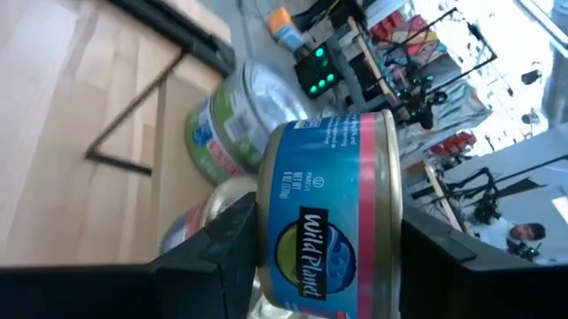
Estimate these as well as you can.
From this vantage point, how far off is the spot at x=537, y=200?
Answer:
3.0 metres.
From this vantage point, how far off is the spot at x=82, y=46?
Answer:
0.3 metres.
From this vantage point, how far off is the spot at x=385, y=81?
Answer:
3.0 metres.
From this vantage point, how far off is the spot at x=529, y=112?
Answer:
3.5 metres.
From this vantage point, how far off is the spot at x=278, y=117?
Answer:
0.2 metres.
